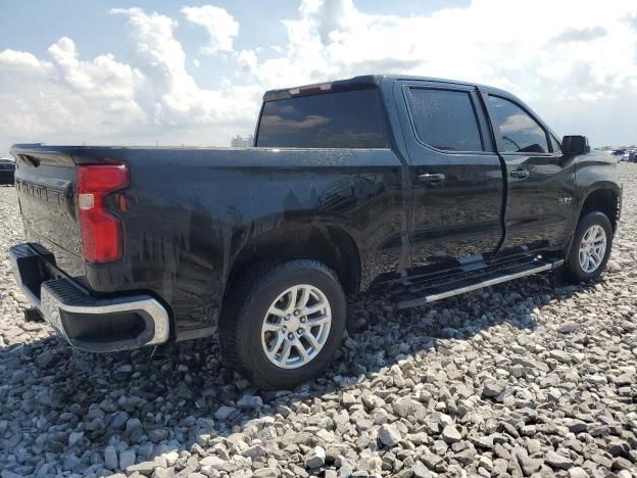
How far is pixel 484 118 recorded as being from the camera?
432 cm

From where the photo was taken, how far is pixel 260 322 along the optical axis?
9.60 feet

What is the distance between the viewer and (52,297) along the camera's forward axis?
2.61 metres

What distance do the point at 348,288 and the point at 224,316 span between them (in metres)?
0.98

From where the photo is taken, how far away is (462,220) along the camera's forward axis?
396 centimetres

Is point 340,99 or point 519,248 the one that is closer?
point 340,99

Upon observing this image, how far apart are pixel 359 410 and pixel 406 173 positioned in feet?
5.26

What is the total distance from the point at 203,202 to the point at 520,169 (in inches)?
117

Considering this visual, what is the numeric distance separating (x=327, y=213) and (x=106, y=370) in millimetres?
1822

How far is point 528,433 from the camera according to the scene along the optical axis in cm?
267

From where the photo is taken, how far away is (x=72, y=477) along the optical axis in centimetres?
237

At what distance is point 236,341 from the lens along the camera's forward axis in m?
2.88

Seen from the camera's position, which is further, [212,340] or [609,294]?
[609,294]

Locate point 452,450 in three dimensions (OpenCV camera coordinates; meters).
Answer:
(0.68, 1.07, 2.56)

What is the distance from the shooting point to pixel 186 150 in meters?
2.58

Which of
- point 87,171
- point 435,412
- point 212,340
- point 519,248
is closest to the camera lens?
point 87,171

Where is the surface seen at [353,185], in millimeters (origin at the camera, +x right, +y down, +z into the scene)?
(224, -341, 3233)

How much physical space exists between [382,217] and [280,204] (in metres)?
0.82

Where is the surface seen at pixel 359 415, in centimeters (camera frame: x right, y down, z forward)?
(23, 99, 286)

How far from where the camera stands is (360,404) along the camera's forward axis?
9.75 ft

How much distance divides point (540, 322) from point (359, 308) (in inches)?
60.6

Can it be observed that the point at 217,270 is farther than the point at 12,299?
No

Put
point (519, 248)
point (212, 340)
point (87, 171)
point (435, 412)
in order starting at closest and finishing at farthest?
point (87, 171) < point (435, 412) < point (212, 340) < point (519, 248)
